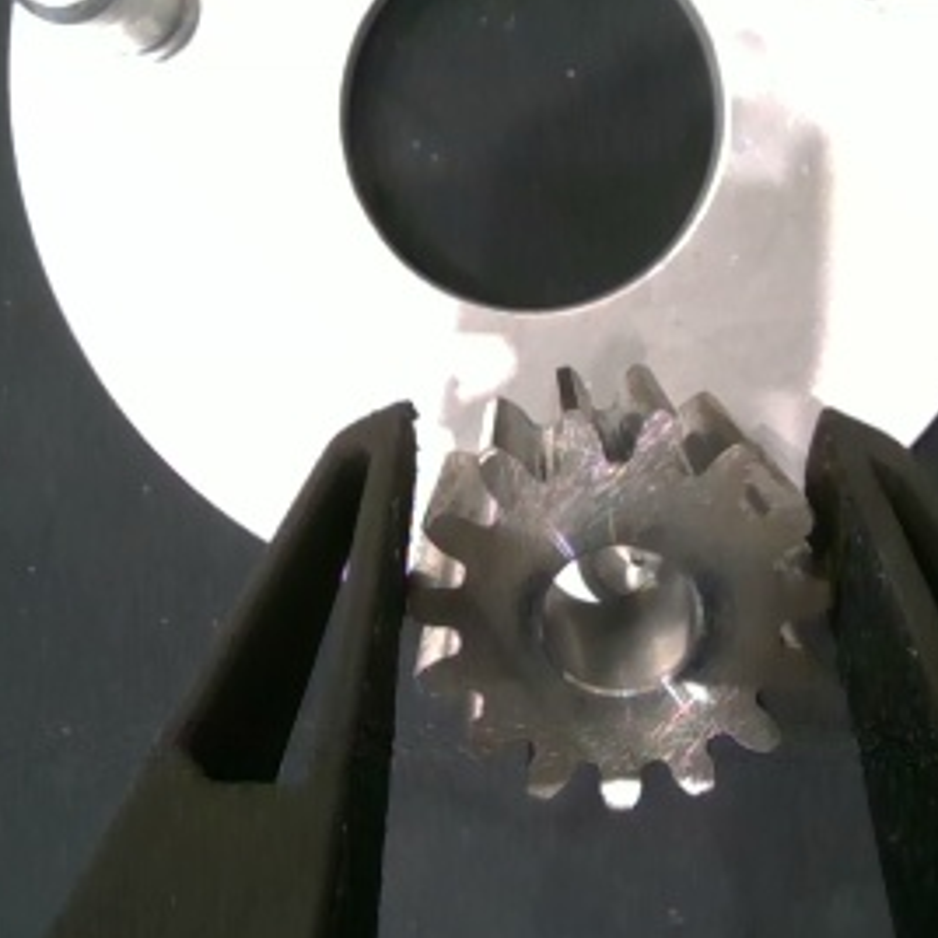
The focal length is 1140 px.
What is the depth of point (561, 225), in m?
0.156
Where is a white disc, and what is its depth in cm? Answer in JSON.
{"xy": [260, 327], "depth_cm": 15.4}
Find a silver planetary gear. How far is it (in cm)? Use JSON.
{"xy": [621, 589], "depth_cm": 11.2}
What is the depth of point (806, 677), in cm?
11.3
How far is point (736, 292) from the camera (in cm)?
15.3
